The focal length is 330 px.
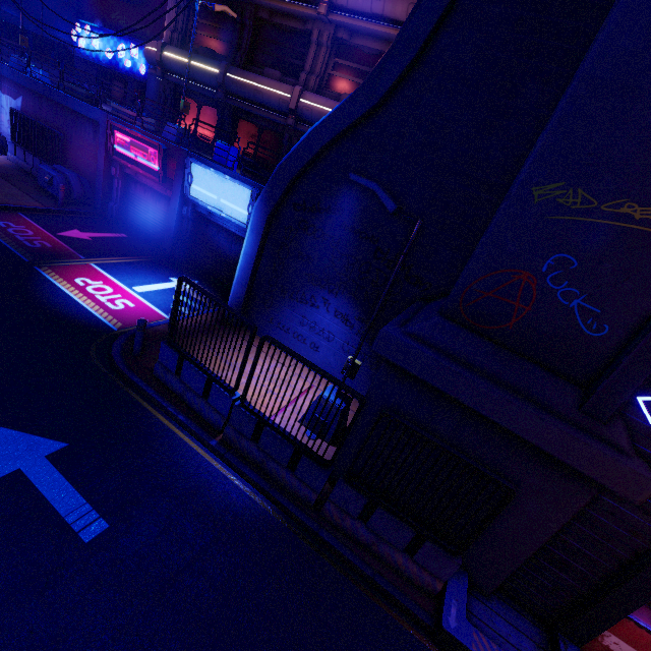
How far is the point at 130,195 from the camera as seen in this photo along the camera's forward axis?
16.9m

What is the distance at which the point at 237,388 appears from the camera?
23.7 feet

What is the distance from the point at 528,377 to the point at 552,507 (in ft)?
7.29

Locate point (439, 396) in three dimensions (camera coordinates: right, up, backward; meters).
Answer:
(2.07, -1.28, -5.89)

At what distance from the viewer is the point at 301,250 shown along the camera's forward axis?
1033cm

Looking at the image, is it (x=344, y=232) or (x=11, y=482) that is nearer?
(x=11, y=482)

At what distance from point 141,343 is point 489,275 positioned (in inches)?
328

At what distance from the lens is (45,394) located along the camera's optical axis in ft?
22.9

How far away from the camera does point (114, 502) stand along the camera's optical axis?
565 cm

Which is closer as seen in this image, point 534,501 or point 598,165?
point 598,165

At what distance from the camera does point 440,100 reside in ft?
25.4

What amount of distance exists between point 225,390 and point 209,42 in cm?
2206

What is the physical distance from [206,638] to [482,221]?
31.1ft

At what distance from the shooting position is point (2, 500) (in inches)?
201

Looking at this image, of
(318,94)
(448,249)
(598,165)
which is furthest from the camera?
(318,94)

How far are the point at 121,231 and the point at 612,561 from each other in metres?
20.5

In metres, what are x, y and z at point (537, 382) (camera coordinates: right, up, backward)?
(3.47, -0.94, -5.33)

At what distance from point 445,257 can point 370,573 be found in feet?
23.5

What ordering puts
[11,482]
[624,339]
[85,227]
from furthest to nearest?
[85,227]
[11,482]
[624,339]

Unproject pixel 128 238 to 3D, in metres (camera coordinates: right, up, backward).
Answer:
(-9.59, 4.24, -15.87)

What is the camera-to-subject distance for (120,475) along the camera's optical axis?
6086 mm

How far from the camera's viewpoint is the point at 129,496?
5.82 m

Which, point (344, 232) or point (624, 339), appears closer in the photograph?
point (624, 339)
